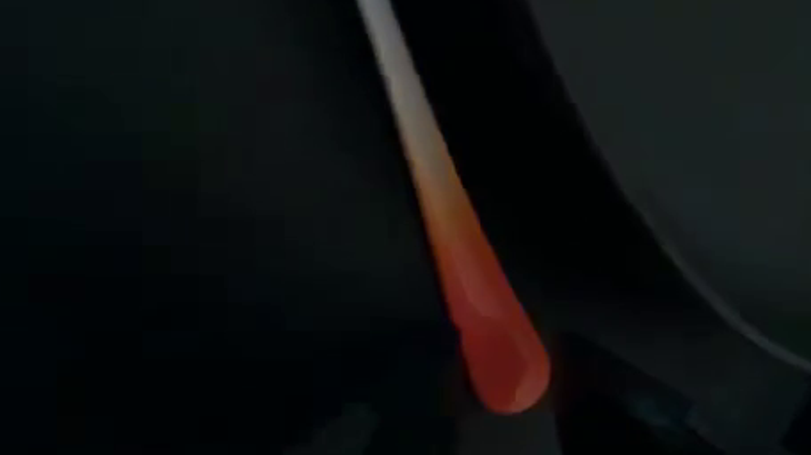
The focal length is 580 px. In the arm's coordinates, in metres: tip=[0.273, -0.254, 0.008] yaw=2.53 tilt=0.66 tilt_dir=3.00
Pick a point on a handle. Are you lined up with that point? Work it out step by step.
Handle: pixel (491, 345)
Where the gripper would land, going straight down: (512, 359)
Gap right in the image ≈ -0.005 m
Gap up in the image ≈ 0.003 m
Image right, in the arm's axes = (cos(yaw), sin(yaw)) = (cos(2.53), sin(2.53)) = (-0.819, 0.574)
Image up, in the arm's axes = (-sin(yaw), cos(yaw)) = (-0.574, -0.819)
Move = gap right · image right + gap up · image up = -0.005 · (-0.819, 0.574) + 0.003 · (-0.574, -0.819) = (0.002, -0.005) m
Target = tip + move = (0.273, -0.254) + (0.002, -0.005) = (0.275, -0.259) m
Length of the move = √(0.002² + (-0.005)²) = 0.005 m
Lined up (within 0.02 m)? 0.005 < 0.02, so yes
